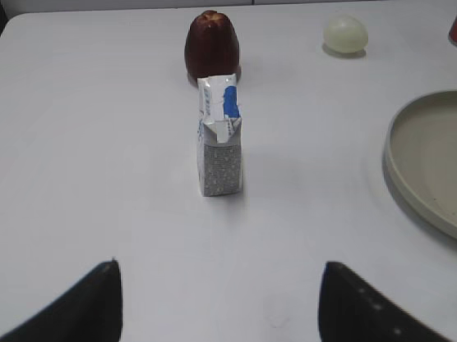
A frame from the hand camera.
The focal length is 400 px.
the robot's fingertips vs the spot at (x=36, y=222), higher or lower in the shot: lower
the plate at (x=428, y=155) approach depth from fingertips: 0.336m
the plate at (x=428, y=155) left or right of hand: right
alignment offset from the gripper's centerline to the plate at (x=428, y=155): right by 0.236m / down by 0.055m
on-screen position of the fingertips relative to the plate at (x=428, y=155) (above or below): below
